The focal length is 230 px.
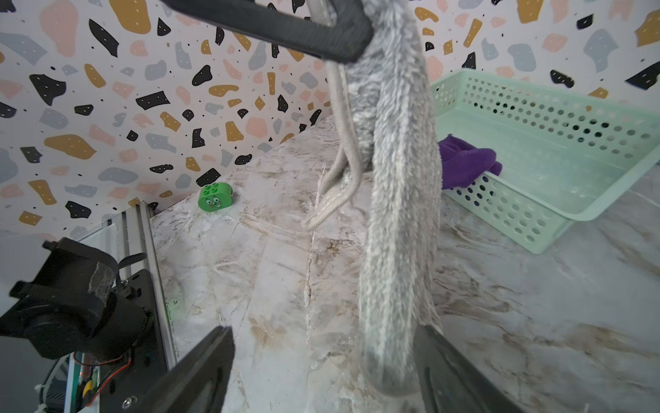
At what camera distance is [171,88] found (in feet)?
1.560

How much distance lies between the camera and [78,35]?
37.6 cm

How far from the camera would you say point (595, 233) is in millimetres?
302

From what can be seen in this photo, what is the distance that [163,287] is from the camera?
368mm

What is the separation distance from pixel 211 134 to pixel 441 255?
54.6cm

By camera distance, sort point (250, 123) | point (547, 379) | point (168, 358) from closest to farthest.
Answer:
point (547, 379)
point (168, 358)
point (250, 123)

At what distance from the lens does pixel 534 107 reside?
0.422 metres

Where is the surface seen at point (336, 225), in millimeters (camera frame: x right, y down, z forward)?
(19, 33, 387)

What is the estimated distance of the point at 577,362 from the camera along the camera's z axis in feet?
0.734

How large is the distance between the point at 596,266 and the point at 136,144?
2.529ft

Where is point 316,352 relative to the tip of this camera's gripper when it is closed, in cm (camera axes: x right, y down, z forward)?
(-1.0, 11.0, 17.3)

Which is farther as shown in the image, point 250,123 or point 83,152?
point 250,123

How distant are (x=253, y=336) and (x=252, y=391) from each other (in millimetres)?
55

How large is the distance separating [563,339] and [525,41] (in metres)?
0.480

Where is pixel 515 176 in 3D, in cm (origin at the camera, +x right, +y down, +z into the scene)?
(31.9, -4.5, 38.7)

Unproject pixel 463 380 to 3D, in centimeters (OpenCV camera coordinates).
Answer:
(4.0, 4.7, 6.6)

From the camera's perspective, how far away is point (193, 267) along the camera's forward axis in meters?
0.384

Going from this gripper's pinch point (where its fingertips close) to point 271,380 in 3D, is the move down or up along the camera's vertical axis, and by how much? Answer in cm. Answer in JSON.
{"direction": "down", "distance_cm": 13.3}

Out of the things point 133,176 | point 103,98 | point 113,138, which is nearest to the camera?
point 103,98

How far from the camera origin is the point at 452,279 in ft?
0.970

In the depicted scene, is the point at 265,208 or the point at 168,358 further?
the point at 265,208

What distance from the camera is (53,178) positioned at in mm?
431

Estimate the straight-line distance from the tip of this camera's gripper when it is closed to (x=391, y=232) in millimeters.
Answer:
51

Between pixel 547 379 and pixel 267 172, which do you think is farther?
pixel 267 172

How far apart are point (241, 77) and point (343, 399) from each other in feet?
1.960

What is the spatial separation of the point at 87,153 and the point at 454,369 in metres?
0.637

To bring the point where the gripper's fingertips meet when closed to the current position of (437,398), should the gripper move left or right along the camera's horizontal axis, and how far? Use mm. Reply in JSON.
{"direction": "right", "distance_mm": 39}
